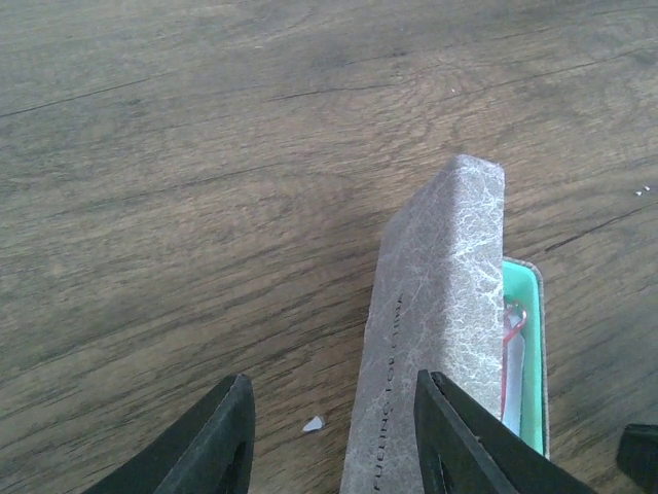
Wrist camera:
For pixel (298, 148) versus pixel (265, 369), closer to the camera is pixel (265, 369).
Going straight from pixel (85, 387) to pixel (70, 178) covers 0.105m.
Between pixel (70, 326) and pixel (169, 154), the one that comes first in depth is pixel (70, 326).
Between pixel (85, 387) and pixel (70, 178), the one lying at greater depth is pixel (70, 178).
